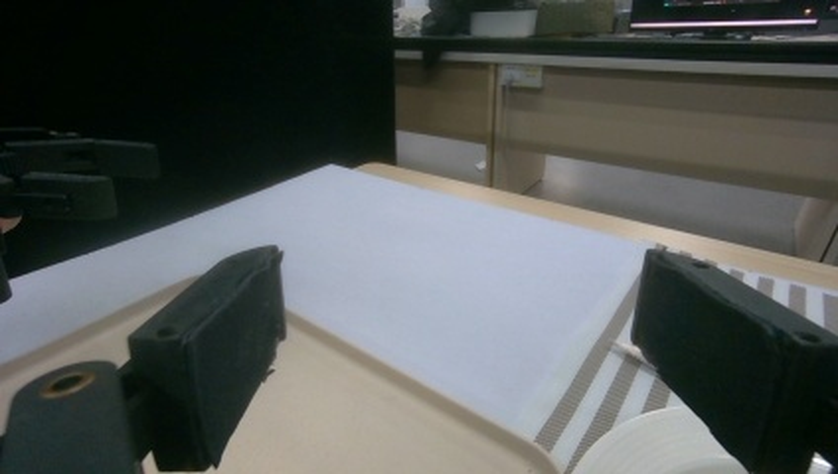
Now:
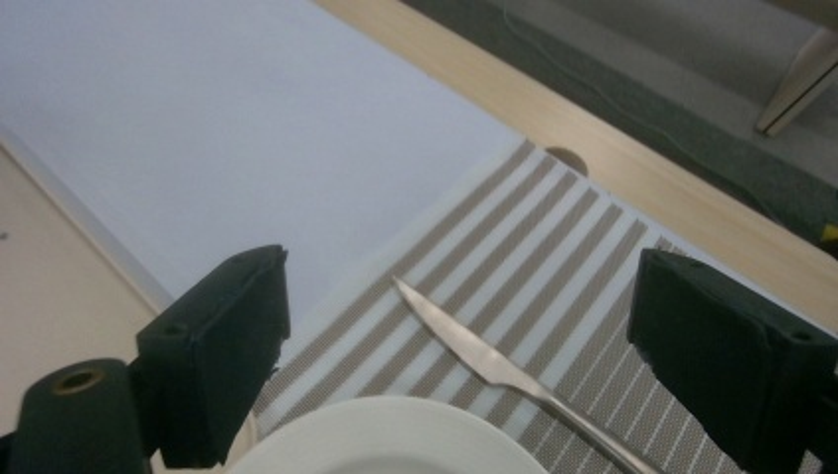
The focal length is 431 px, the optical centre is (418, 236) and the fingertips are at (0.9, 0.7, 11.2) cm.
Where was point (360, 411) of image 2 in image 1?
[666, 420]
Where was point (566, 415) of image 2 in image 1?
out of view
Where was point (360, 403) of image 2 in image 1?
[656, 415]
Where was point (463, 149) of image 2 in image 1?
[606, 256]
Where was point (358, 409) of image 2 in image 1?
[661, 419]
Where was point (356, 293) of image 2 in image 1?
[581, 354]
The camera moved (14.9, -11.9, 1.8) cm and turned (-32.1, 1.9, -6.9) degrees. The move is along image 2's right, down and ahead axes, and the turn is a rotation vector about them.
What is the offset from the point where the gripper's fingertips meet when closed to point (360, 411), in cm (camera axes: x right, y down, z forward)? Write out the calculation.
Match in image 1: (666, 420)
Lens distortion: small
With the camera's turn undone = (666, 420) rotated by (32.1, -1.9, 6.9) degrees = (620, 192)
Parallax in x = 620 - 360 = 260 px
Pixels from centre = 620 - 418 = 202 px
Depth = (focal length * move right - pixels from centre * move ahead) / parallax = (431 * 14.9 - 202 * 1.8) / 260 = (6421.9 - 363.6) / 260 = 6058.3 / 260 = 23.3 cm
Right of the camera = (x - centre x) * depth / focal length = (360 - 418) * 23.3 / 431 = -3.1 cm
Down from the camera = (y - centre y) * depth / focal length = (411 - 236) * 23.3 / 431 = 9.5 cm
Offset = (right, down, depth) - fingertips = (-3.1, 9.5, 23.3) - (0.9, 0.7, 11.2) = (-4.0, 8.8, 12.1) cm
Between the fingers? no
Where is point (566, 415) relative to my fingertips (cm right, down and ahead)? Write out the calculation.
Match in image 1: out of view, so can't triangulate
Estimated depth: about 26.4 cm
Right of the camera = (x - centre x) * depth / focal length = (566 - 418) * 26.4 / 431 = 9.1 cm
Down from the camera = (y - centre y) * depth / focal length = (415 - 236) * 26.4 / 431 = 11.0 cm
Offset = (right, down, depth) - fingertips = (9.1, 11.0, 26.4) - (0.9, 0.7, 11.2) = (8.2, 10.3, 15.2) cm
Between the fingers? no
